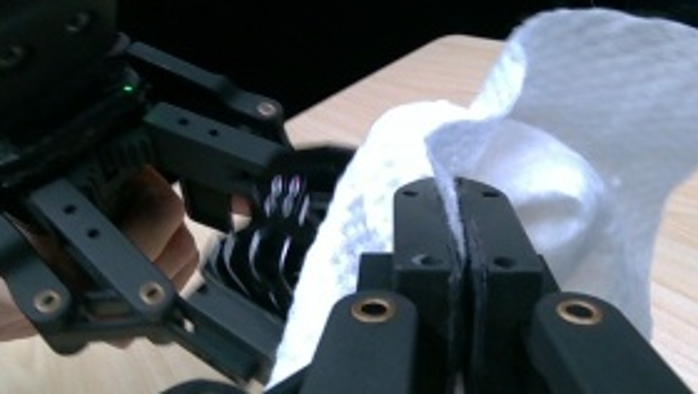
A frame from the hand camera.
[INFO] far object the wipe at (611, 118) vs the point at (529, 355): wipe at (611, 118)
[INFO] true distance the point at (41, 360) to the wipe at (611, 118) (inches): 16.0
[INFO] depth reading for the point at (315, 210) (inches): 6.0
